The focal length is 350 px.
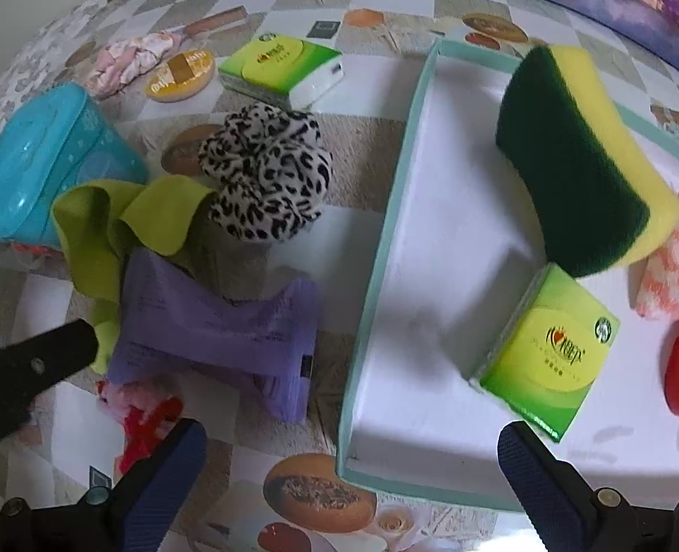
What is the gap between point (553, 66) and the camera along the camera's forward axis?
0.344 feet

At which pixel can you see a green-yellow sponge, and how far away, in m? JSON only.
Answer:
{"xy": [583, 157], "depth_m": 0.105}

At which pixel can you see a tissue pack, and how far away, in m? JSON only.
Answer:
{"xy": [549, 350], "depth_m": 0.121}

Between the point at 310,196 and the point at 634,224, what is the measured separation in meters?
0.127

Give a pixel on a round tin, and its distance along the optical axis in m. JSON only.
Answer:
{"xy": [181, 74], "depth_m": 0.196}

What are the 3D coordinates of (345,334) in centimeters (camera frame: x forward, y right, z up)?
(15.8, 0.3, -2.7)

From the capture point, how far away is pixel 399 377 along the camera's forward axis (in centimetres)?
14.9

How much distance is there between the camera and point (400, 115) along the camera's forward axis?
7.43 inches

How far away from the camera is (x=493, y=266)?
0.519ft

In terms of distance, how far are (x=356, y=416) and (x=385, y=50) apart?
22.9cm

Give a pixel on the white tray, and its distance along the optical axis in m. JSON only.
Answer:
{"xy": [377, 284], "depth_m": 0.140}

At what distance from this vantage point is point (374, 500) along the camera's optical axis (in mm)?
136

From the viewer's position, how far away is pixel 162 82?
0.647ft

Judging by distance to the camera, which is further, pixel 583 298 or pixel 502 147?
pixel 502 147

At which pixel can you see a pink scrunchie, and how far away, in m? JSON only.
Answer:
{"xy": [130, 57], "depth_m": 0.204}

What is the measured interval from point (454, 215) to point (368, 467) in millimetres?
127

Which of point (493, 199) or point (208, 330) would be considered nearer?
point (208, 330)

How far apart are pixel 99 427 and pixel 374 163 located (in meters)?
0.215

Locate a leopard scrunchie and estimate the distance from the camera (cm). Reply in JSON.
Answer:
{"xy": [267, 174], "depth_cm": 14.2}

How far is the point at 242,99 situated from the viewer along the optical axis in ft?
0.666

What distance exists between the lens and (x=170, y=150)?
0.651 feet

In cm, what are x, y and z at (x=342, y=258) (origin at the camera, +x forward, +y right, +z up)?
(16.8, 0.2, 0.8)

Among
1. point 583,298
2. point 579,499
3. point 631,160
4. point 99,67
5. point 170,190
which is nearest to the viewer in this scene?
point 579,499
